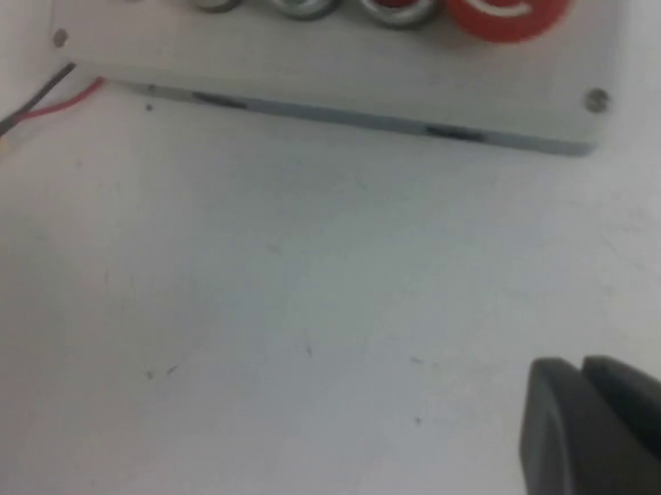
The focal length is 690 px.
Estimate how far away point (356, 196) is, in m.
0.301
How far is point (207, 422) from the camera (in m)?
0.321
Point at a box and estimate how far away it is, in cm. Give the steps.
Pixel: (331, 69)
Edge pixels: (107, 77), (614, 77)
Size in pixels = 614 - 107 = 507 px
Real size ~ 18.6 cm
Distance = focal length * real size / size in pixels = 690 * 18.6 / 507 = 25.3 cm
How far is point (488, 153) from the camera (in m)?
0.284
